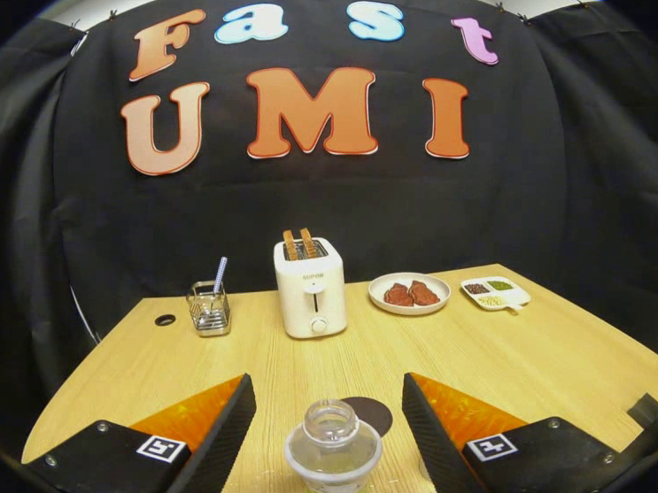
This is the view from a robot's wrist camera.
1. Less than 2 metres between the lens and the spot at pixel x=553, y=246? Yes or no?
yes
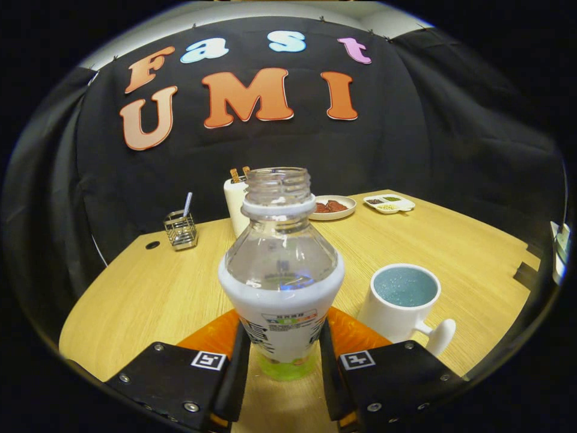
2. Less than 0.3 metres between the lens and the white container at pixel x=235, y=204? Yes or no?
no
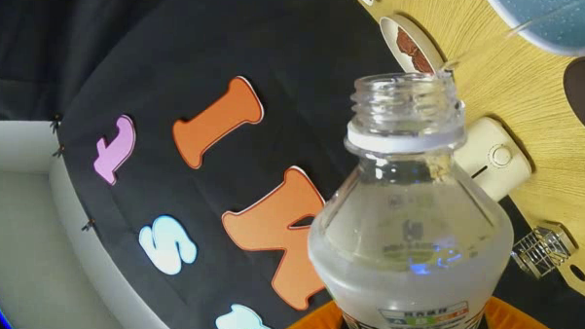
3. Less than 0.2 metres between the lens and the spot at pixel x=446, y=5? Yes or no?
no
